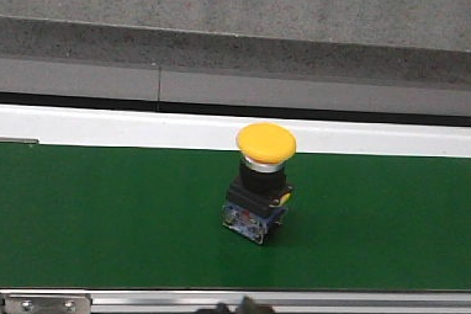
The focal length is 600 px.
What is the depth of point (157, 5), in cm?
61.9
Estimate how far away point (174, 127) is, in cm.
62.8
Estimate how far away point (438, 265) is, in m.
0.413
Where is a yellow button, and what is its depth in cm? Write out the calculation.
Pixel: (263, 142)
Endpoints: (237, 143), (295, 143)
Size in pixels = 295 − 237 = 58 px
True size ≈ 3.6 cm
Distance = focal length × true size ÷ size in pixels = 600 × 3.6 ÷ 58 = 37.2 cm
